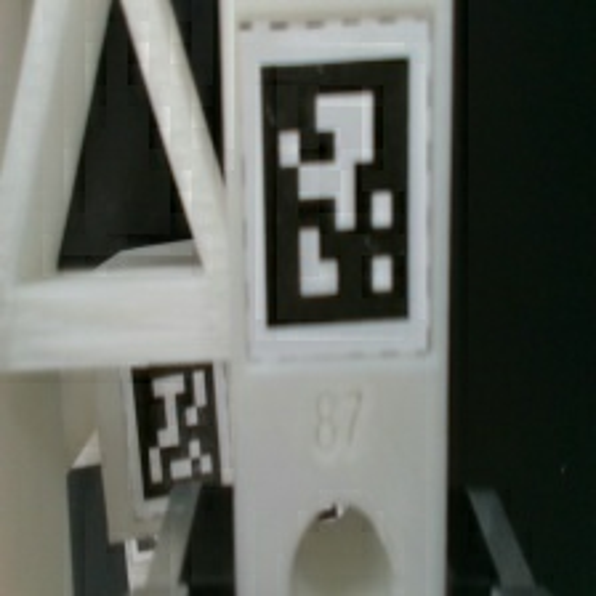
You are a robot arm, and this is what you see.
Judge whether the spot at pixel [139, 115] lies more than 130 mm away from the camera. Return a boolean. true
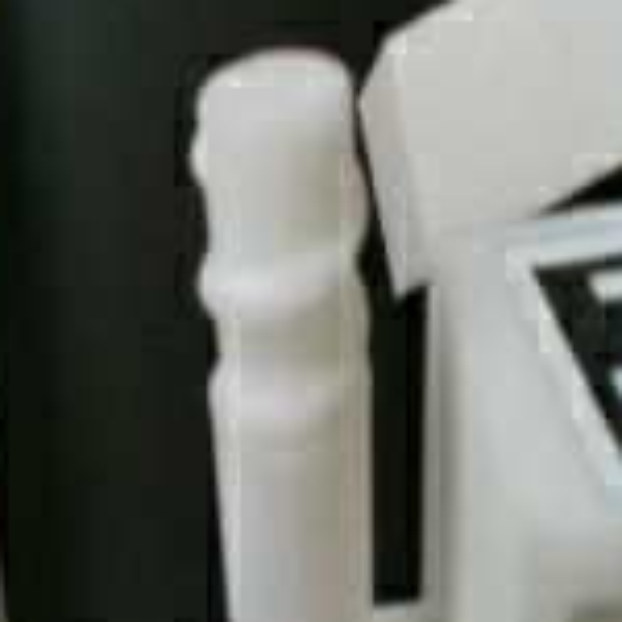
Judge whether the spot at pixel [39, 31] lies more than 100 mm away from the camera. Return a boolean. true
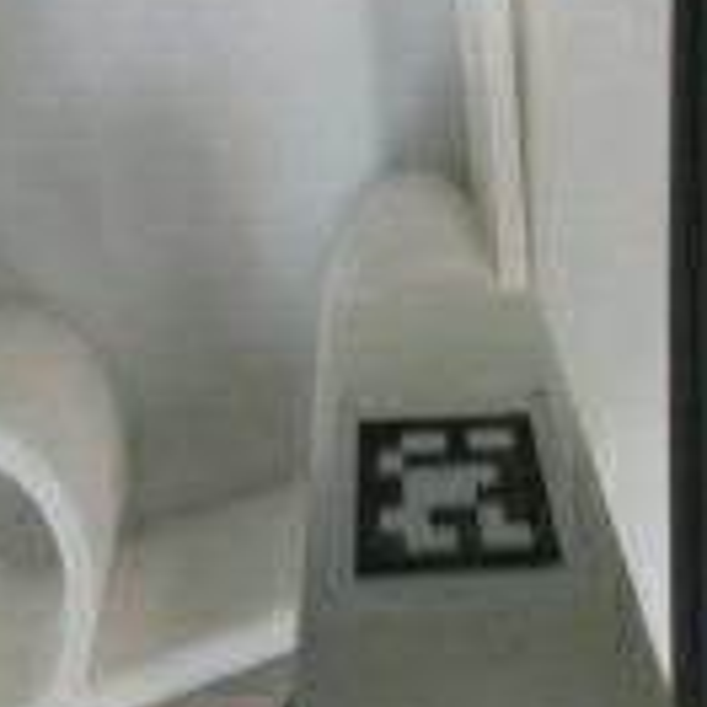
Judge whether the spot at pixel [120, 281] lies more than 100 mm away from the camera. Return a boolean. true
